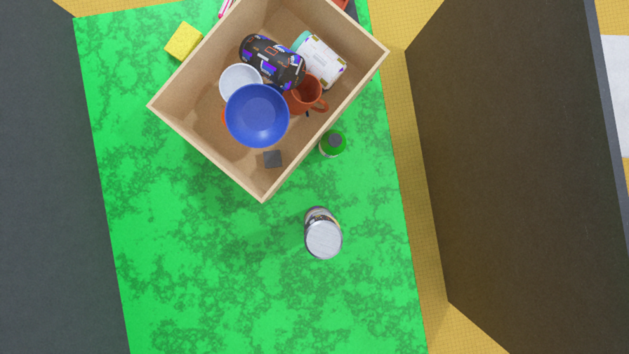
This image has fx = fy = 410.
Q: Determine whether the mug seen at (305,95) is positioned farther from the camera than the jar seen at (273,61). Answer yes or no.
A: Yes.
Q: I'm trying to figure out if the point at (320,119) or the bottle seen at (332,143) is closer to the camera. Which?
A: The bottle seen at (332,143).
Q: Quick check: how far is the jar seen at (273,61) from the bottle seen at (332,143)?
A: 20.7 centimetres.
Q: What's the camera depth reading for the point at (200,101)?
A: 103.7 centimetres.
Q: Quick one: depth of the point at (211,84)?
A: 102.5 centimetres.
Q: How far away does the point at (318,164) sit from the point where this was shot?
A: 104.9 centimetres.
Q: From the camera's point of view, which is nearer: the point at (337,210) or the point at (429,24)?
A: The point at (337,210).
